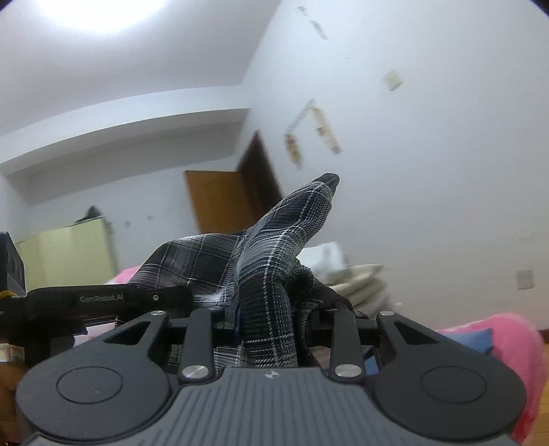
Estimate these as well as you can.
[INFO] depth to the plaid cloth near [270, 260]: 89 millimetres.
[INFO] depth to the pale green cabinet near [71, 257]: 1877 millimetres.
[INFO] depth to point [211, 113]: 2615 millimetres.
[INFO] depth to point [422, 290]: 1132 millimetres.
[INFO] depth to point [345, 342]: 64 millimetres.
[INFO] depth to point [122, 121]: 2219 millimetres.
